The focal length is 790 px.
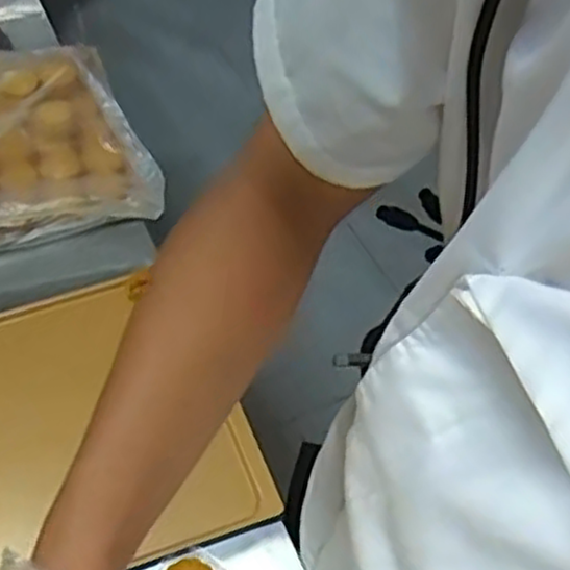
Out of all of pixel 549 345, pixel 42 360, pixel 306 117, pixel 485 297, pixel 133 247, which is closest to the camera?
pixel 549 345

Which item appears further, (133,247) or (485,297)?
(133,247)

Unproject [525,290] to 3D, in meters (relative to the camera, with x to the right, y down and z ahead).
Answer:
(0.078, 0.002, 0.263)

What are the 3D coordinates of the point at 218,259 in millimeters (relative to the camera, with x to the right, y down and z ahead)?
(-35, -12, 404)

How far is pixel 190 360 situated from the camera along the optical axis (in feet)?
1.256

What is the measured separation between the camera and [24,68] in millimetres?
997

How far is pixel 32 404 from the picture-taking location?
30.81 inches

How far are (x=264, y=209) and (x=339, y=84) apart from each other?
9.1cm

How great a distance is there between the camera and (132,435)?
365 millimetres

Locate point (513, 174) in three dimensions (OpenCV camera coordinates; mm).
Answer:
(72, -35, 262)

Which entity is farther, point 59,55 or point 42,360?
point 59,55

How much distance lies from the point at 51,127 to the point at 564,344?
0.795 meters

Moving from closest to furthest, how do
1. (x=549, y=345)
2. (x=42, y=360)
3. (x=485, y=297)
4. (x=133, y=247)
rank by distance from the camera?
(x=549, y=345) → (x=485, y=297) → (x=42, y=360) → (x=133, y=247)

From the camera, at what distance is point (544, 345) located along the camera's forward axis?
24.6cm

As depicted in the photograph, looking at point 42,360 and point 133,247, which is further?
point 133,247

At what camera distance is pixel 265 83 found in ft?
1.298

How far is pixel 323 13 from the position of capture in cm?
35.8

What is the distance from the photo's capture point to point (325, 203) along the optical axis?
0.442 metres

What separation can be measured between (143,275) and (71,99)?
11.37 inches

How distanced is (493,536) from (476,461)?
32 mm

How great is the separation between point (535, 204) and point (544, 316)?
0.038 metres

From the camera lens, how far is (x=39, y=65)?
0.999 m

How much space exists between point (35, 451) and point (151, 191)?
0.310m
